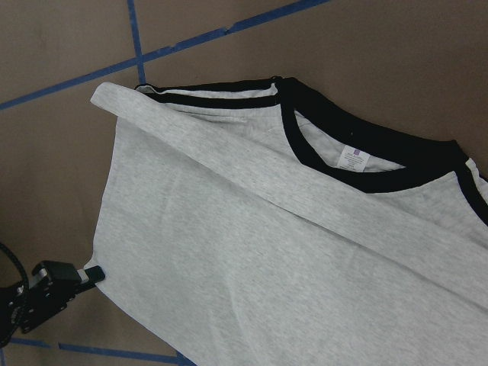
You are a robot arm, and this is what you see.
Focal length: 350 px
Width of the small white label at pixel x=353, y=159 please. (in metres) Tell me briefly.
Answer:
The small white label at pixel x=353, y=159 is approximately 0.025 m in width.
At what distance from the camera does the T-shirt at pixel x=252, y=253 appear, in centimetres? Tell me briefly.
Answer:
The range from the camera to the T-shirt at pixel x=252, y=253 is 39.9 cm.
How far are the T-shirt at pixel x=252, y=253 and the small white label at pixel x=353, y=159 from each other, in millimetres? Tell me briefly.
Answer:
Straight-line distance, the T-shirt at pixel x=252, y=253 to the small white label at pixel x=353, y=159: 152 mm.
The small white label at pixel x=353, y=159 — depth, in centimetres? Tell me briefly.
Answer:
The range from the camera to the small white label at pixel x=353, y=159 is 34.9 cm.
